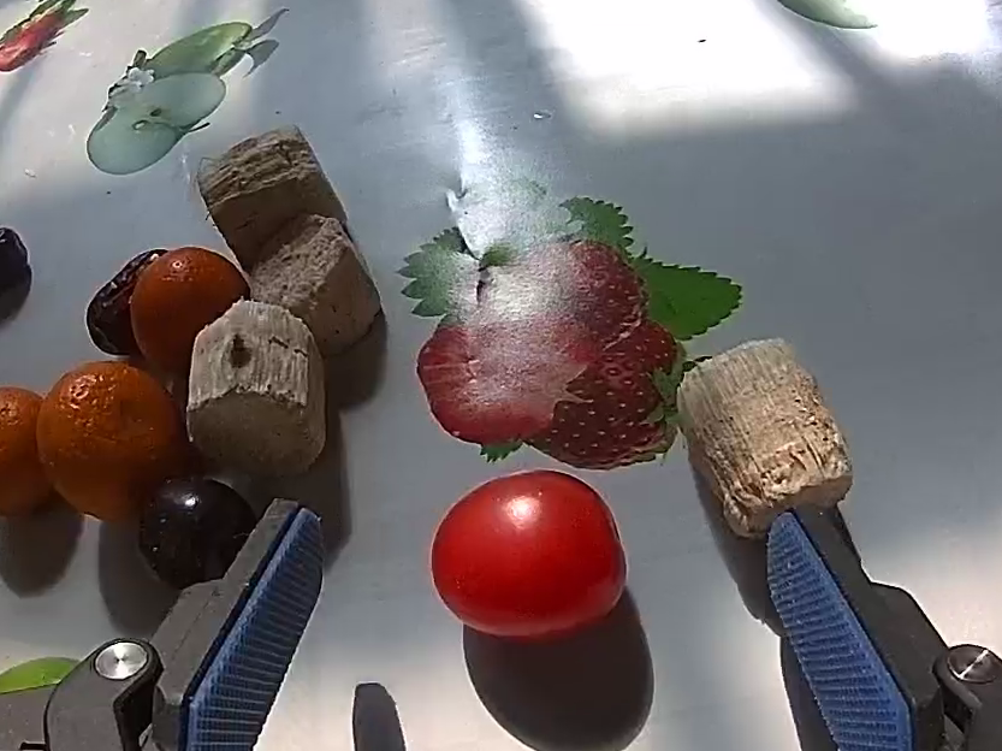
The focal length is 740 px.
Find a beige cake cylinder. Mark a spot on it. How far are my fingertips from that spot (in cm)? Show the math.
Where the fingertips would meet: at (548, 517), depth ≈ 12.9 cm
Beige cake cylinder: at (768, 437), depth ≈ 11.6 cm
Forward = object depth - fingertip depth = 11.6 - 12.9 = -1.3 cm
Right of the fingertips ≈ 3.6 cm
Down from the fingertips ≈ -1.6 cm
Straight-line distance = √(forward² + right² + down²) = √((-1.3)² + 3.6² + (-1.6)²) = 4.1 cm
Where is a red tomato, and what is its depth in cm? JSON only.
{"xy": [527, 551], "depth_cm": 10.8}
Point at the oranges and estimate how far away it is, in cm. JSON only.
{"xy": [112, 437], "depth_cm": 13.1}
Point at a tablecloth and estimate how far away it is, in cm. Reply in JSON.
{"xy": [915, 158], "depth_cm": 18.0}
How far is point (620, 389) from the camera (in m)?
0.153
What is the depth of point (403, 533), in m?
0.139
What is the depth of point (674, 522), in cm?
13.4
